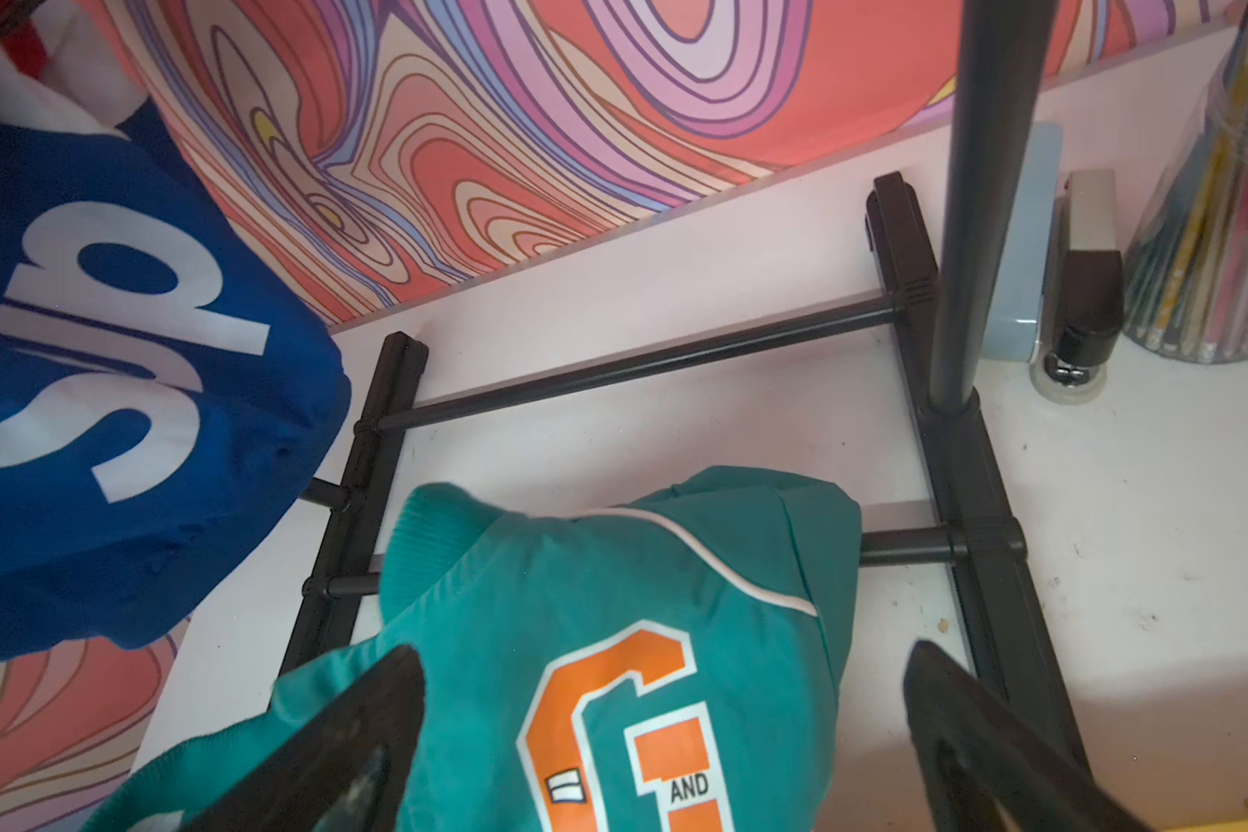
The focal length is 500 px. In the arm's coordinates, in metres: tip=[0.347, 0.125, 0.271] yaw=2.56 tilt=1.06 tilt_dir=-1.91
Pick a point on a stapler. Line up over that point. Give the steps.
Stapler: at (1086, 265)
Spot straight below the gripper: (787, 694)
Error right in the picture ≈ 0.187 m
Error up in the picture ≈ 0.210 m
Picture right, in the arm's axes = (cos(yaw), sin(yaw)) = (cos(2.56), sin(2.56)) = (-0.836, 0.549)
Picture up, in the arm's axes = (-sin(yaw), cos(yaw)) = (-0.549, -0.836)
Move = error right · picture right + error up · picture up = 0.187 · (-0.836, 0.549) + 0.210 · (-0.549, -0.836) = (-0.272, -0.073) m
Target = tip + move = (0.347, 0.125) + (-0.272, -0.073) = (0.075, 0.052) m
Length of the move = √((-0.272)² + (-0.073)²) = 0.282 m
Already lined up (within 0.02 m)? 0.282 ≥ 0.02, so no
